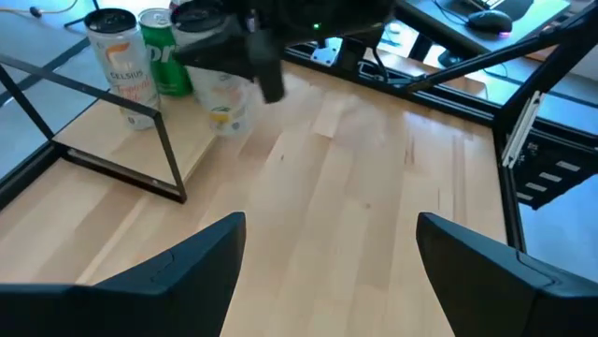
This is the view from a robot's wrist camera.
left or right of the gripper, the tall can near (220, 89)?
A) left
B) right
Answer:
A
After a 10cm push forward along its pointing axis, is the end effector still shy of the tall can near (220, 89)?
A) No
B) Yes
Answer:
B
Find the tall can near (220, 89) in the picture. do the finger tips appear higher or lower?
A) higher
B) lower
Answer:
B
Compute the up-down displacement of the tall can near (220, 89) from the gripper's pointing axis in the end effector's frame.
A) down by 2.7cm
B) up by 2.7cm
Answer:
B
